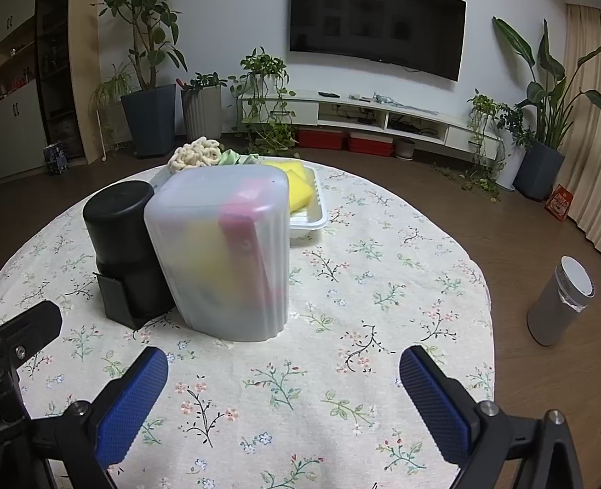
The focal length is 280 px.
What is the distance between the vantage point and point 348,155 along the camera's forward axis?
6.443 ft

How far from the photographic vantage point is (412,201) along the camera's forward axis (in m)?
1.476

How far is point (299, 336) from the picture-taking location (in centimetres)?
24.0

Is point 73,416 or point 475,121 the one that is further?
point 475,121

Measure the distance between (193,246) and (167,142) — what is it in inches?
81.40

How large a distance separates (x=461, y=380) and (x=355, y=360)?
10.6cm

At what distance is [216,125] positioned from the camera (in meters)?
1.787

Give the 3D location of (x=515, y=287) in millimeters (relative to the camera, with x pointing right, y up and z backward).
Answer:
(991, -167, -1006)

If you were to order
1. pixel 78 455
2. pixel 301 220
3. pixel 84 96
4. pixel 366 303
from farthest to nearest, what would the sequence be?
pixel 84 96, pixel 301 220, pixel 366 303, pixel 78 455

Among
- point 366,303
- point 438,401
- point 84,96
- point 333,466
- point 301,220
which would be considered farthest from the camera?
point 84,96

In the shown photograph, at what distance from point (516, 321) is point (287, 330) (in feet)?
3.557

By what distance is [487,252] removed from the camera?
46.80 inches

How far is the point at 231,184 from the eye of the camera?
19.8 centimetres

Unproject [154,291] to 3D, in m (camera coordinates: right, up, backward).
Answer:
(-0.132, -0.041, -0.229)

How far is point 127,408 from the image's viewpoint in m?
0.065

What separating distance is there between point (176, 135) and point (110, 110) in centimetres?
67.3

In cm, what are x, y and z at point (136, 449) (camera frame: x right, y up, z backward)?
(-11.8, -14.7, -13.8)

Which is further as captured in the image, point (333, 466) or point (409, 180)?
point (409, 180)

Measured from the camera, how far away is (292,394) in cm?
19.4

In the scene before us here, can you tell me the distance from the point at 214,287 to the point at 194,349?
6.8 centimetres

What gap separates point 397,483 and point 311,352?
0.133 m

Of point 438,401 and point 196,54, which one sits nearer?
point 438,401

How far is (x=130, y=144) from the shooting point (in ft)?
6.732
